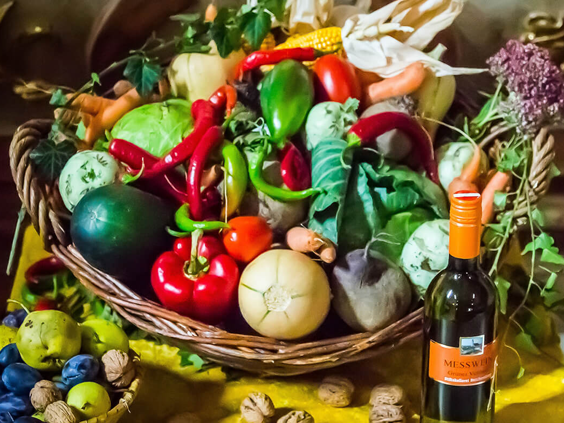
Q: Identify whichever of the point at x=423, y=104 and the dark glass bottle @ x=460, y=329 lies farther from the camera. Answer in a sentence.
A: Measured from the camera, the farther of the point at x=423, y=104 and the dark glass bottle @ x=460, y=329 is the point at x=423, y=104.
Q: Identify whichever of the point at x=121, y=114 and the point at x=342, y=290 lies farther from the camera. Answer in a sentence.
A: Measured from the camera, the farther of the point at x=121, y=114 and the point at x=342, y=290 is the point at x=121, y=114.
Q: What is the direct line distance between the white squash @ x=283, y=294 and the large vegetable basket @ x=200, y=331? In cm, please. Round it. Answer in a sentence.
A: The 3D distance between the white squash @ x=283, y=294 and the large vegetable basket @ x=200, y=331 comes to 10 cm.
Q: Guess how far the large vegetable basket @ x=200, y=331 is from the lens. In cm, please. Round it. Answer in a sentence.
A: The scene depth at the large vegetable basket @ x=200, y=331 is 106 cm.
